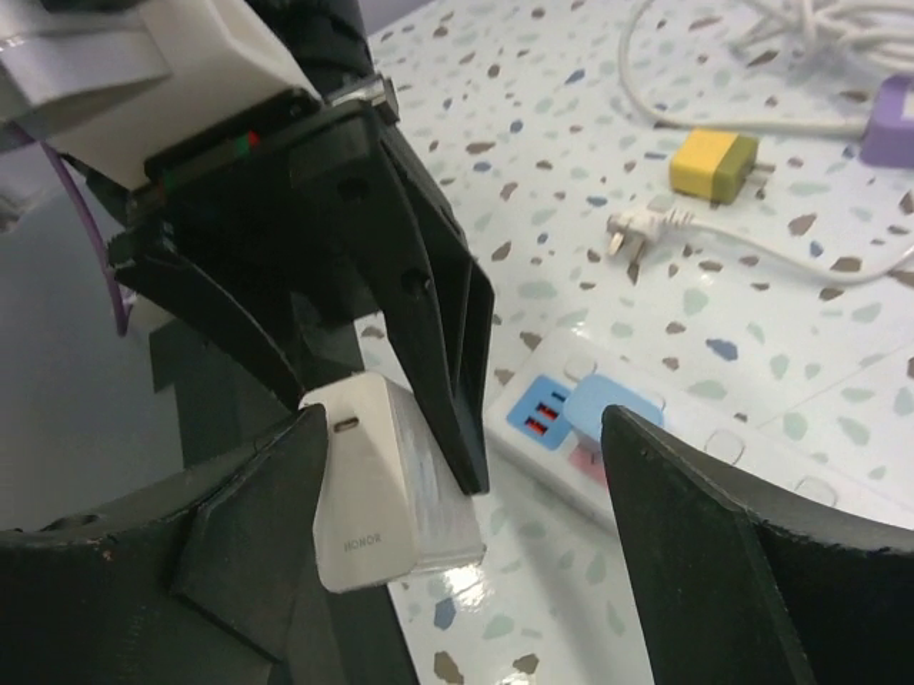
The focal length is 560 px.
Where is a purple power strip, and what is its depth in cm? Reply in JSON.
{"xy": [890, 132], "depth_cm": 33.6}
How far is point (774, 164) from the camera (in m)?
0.381
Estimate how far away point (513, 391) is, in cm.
31.7
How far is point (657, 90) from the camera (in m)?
0.453
